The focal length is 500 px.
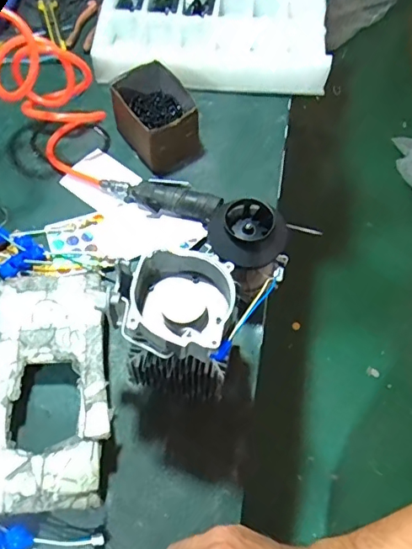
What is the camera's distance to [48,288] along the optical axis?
702mm

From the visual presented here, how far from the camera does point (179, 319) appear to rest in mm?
573

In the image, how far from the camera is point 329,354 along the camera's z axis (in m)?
1.451

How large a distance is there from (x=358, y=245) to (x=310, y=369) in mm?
438

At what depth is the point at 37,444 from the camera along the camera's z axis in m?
0.662

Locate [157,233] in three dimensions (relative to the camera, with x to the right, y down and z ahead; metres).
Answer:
(-0.080, -0.065, 0.828)

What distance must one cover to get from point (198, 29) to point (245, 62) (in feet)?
0.344

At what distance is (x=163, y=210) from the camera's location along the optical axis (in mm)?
824

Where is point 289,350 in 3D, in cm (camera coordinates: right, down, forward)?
(23.5, 21.7, 141.1)

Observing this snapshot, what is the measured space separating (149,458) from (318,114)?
1.625m

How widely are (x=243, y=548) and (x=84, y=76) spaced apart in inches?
27.89

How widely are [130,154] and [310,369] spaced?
827 millimetres

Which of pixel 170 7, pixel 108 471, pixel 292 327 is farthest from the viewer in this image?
pixel 292 327

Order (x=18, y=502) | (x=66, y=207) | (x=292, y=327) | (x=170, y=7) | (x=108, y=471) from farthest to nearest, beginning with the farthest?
(x=292, y=327) → (x=170, y=7) → (x=66, y=207) → (x=108, y=471) → (x=18, y=502)

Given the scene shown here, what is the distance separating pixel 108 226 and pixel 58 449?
0.364m

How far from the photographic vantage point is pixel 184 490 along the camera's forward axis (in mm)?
645

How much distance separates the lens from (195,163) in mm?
891

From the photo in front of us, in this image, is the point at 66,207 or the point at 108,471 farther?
the point at 66,207

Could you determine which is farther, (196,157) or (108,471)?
(196,157)

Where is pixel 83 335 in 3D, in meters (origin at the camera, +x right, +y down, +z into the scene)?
(-0.165, 0.083, 0.674)

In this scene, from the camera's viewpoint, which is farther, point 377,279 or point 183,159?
point 377,279

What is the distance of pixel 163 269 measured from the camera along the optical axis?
60.2cm

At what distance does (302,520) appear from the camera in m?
1.250
